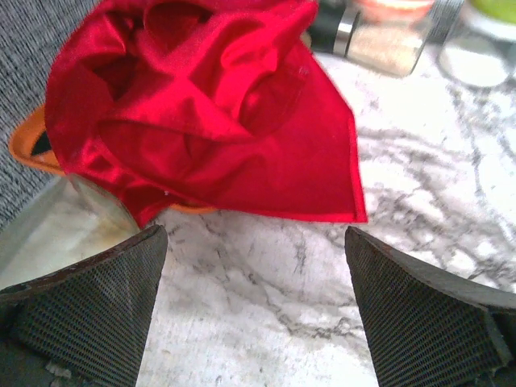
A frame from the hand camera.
(1) On which side should I place a label so it sits over the spice jar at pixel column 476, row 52, left or right? Answer in JSON.
Solution: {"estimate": "right"}
(2) Is the spice jar closest to the right or left edge of the photo? Answer in JSON.
Solution: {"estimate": "right"}
